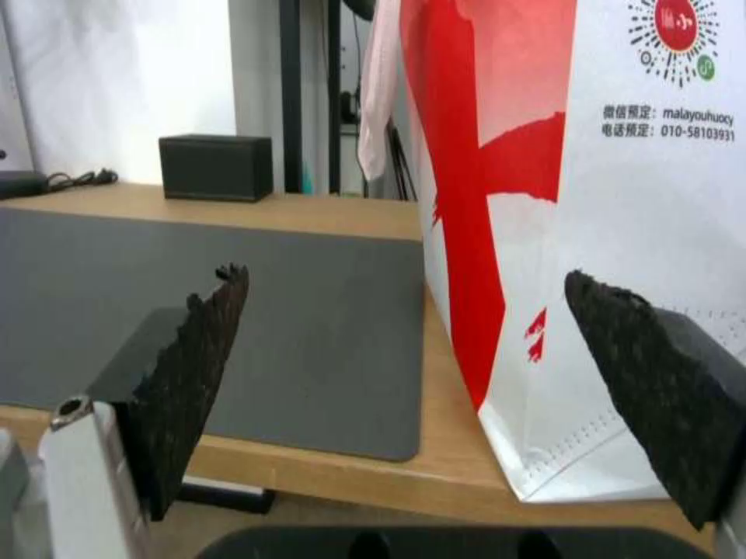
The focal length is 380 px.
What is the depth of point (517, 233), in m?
0.208
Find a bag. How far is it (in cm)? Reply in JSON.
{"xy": [579, 140], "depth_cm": 18.8}
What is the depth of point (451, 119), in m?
0.219
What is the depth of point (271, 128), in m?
1.089
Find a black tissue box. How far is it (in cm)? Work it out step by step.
Position in the image: (203, 168)
Endpoints: (160, 165), (272, 170)
Apparent size = √((272 - 160)² + (170 - 165)²) = 112 px
True size ≈ 23.0 cm
Distance from the camera = focal length · true size / apparent size = 380 · 23.0 / 112 = 78.0 cm
